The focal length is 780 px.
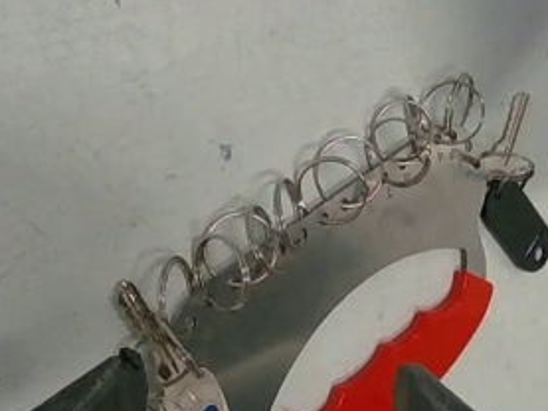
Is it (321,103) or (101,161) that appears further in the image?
(321,103)

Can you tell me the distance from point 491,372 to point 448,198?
0.08 m

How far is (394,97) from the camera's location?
0.28 meters

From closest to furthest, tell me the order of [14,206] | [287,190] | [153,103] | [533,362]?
[14,206]
[153,103]
[287,190]
[533,362]

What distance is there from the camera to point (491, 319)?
1.039 ft

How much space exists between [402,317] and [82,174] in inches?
5.26

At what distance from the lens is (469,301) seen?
30.1cm

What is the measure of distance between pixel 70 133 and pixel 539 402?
241mm

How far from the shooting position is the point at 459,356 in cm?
30.6

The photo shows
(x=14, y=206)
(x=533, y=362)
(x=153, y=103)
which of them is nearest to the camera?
(x=14, y=206)

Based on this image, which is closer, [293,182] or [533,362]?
[293,182]

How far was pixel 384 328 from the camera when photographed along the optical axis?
0.28 meters

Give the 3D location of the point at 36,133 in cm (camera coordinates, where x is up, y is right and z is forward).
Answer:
(1.8, -6.1, 20.5)

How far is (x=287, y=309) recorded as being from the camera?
253 millimetres

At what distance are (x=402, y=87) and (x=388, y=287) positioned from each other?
0.235ft

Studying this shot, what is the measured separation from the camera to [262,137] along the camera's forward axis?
0.25m

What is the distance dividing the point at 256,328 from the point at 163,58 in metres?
0.09

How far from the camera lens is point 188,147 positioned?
231 millimetres

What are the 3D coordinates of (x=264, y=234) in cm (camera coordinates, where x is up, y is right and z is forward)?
(-0.9, -0.3, 24.8)

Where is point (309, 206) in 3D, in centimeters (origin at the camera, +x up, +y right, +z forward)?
(-0.1, 1.2, 25.9)

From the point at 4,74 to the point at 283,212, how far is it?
0.10 meters

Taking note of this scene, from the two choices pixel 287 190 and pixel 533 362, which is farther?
pixel 533 362

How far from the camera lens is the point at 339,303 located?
26.6 centimetres
